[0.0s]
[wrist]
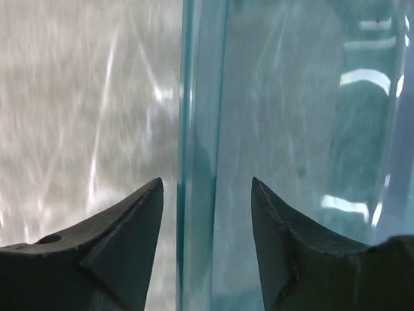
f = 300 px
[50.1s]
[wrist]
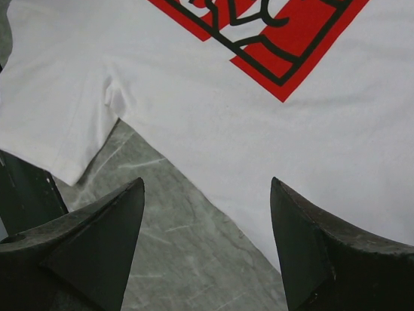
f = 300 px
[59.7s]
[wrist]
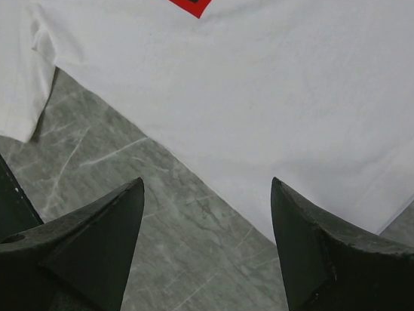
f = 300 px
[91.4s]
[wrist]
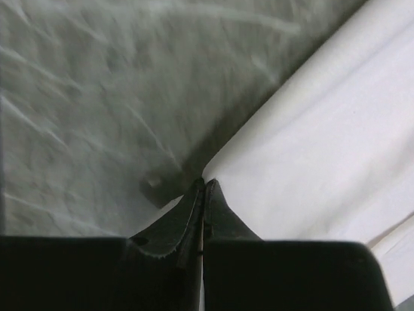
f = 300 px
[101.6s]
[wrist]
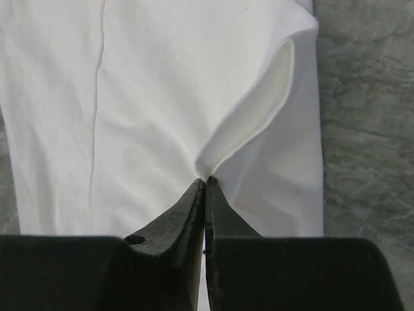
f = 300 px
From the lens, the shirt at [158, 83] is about 0.201 meters away.
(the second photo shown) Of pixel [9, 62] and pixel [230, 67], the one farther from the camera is pixel [9, 62].
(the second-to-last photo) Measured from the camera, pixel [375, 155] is 0.172 meters away.
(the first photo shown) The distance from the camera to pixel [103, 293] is 0.076 meters.
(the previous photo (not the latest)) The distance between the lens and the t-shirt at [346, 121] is 0.157 meters.
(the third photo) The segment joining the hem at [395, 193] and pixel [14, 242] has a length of 0.232 meters.
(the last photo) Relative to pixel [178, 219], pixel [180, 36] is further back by 0.098 meters.
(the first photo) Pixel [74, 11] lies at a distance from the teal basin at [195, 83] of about 0.075 meters.
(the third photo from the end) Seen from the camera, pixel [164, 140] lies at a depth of 0.289 meters.
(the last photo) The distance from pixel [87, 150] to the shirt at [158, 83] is 0.080 meters.
